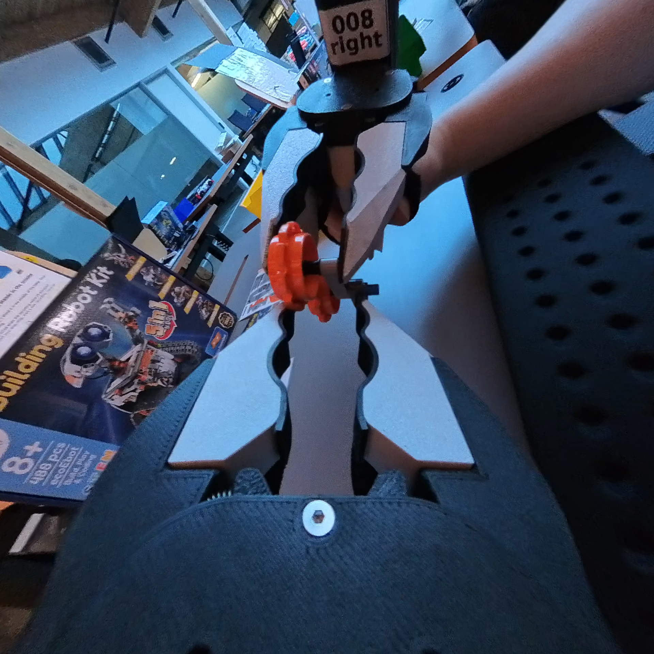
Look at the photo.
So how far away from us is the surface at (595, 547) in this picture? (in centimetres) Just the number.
10.3
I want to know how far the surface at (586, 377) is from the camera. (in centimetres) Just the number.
12.8
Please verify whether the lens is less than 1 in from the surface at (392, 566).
No
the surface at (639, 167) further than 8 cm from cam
Yes
